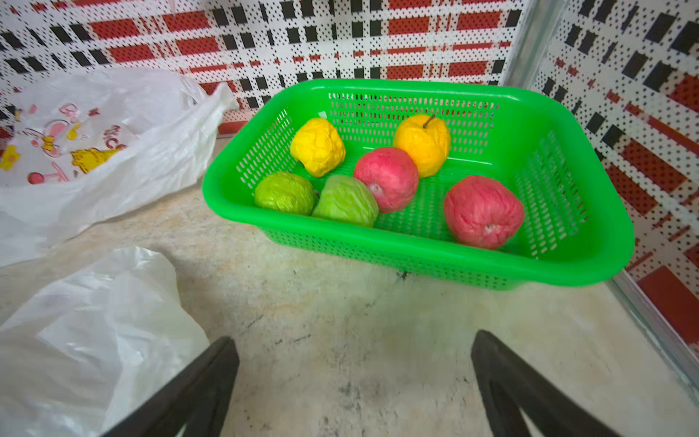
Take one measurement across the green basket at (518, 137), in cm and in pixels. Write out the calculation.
Actual span ~ 37.8 cm
Opposite edges: (236, 135), (626, 213)
Span in the image = sqrt((626 - 236)**2 + (213 - 135)**2) = 398 px
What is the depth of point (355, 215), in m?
0.245
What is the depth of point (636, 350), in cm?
21.3
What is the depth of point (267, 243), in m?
0.317
